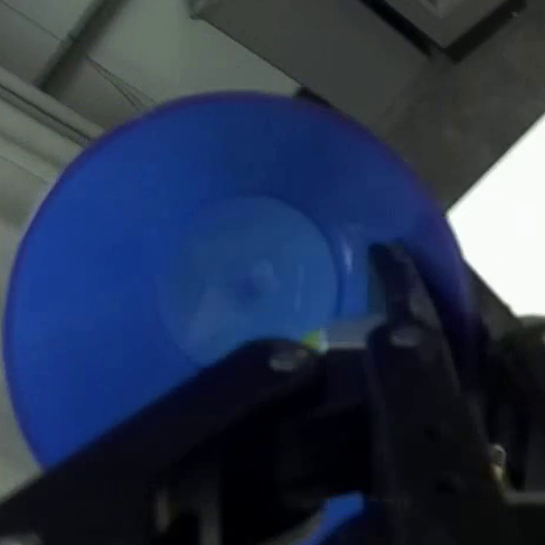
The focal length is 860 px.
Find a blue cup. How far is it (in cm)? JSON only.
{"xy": [210, 220], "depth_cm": 17.2}
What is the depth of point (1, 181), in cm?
199.6
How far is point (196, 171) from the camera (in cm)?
17.0
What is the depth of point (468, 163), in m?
2.512
